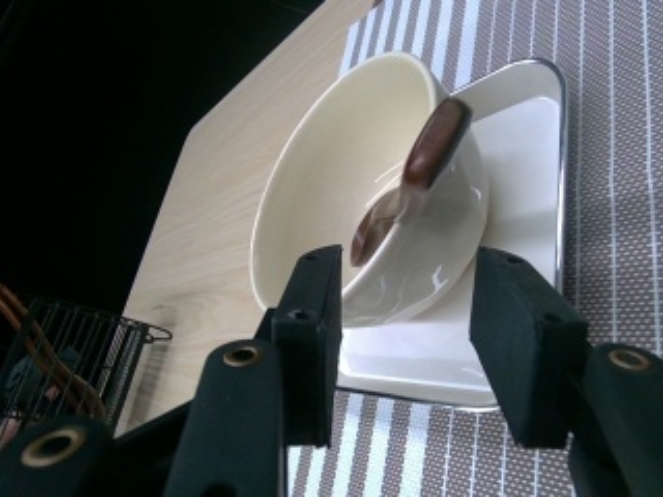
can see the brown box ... no
shallower of the cream bowl at pixel column 340, row 195 and the spot at pixel column 351, row 303 ... the spot at pixel column 351, row 303
